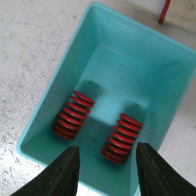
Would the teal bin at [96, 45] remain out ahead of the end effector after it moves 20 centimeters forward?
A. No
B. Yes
A. No

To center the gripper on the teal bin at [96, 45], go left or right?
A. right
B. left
B. left

